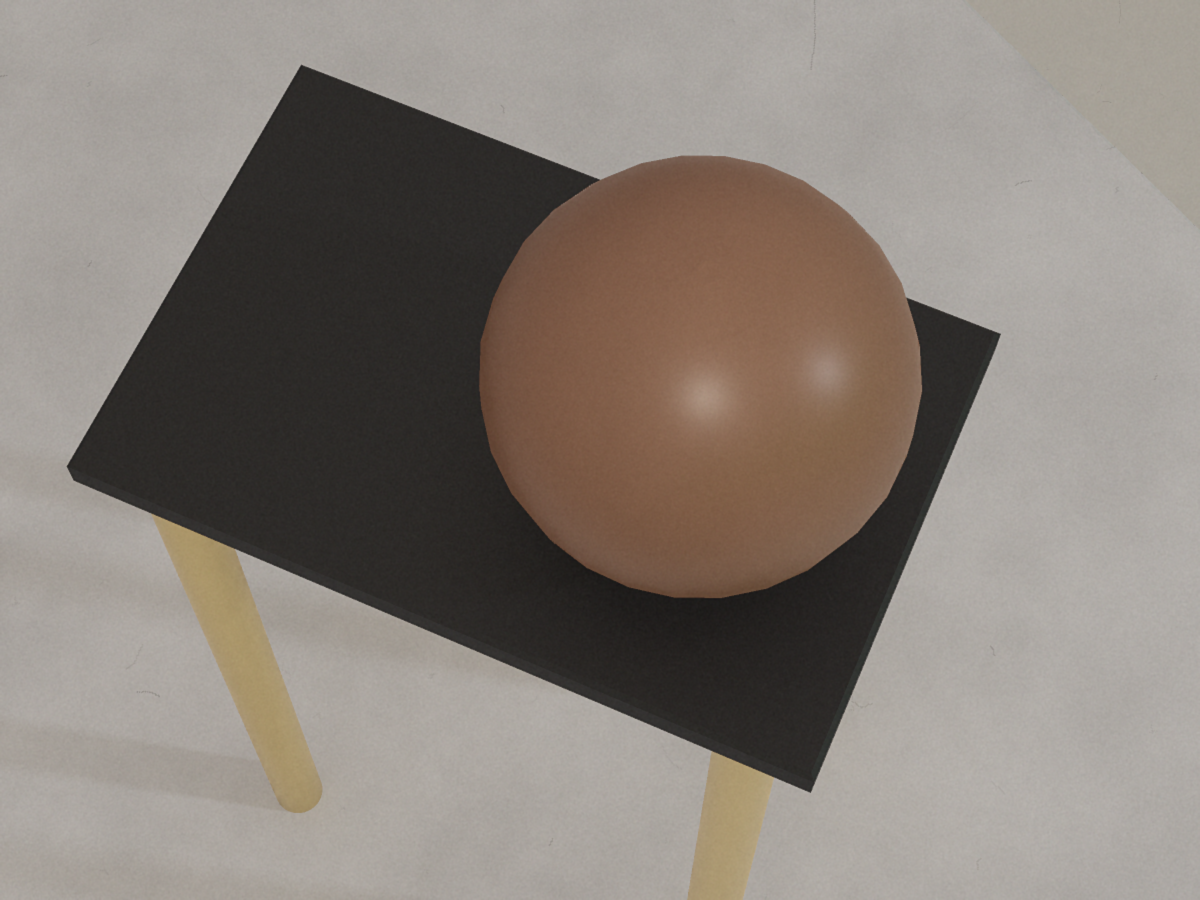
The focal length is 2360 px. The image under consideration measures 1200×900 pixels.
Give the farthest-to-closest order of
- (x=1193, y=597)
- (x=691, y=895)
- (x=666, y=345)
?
(x=1193, y=597), (x=691, y=895), (x=666, y=345)

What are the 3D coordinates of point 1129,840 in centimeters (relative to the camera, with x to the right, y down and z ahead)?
(12.8, 9.4, 57.0)

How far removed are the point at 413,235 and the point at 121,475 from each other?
2.55 inches

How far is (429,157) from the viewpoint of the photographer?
41.1 centimetres

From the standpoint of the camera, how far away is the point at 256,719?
50.3cm

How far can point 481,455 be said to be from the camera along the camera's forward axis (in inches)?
15.28

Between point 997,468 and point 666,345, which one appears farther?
point 997,468

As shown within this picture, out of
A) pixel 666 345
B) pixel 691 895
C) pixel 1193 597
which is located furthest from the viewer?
pixel 1193 597

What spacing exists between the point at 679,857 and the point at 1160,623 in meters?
0.136

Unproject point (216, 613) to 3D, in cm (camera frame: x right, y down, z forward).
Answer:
(-7.2, 3.1, 44.3)

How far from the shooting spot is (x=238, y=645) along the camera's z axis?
18.14 inches

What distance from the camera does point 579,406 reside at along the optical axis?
0.329 metres

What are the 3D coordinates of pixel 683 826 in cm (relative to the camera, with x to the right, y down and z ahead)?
(2.0, 9.1, 57.0)

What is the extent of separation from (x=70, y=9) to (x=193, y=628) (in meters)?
0.191

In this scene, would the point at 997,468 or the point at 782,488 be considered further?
the point at 997,468

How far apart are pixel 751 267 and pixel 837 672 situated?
0.255ft

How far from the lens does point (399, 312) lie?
15.71 inches

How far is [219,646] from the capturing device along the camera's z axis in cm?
46.1

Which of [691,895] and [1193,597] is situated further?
[1193,597]

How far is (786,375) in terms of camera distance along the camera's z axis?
32.5 cm

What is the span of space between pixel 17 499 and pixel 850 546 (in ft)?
0.960

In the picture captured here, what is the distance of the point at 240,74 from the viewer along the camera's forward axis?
25.88 inches

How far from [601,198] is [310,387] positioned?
76 mm
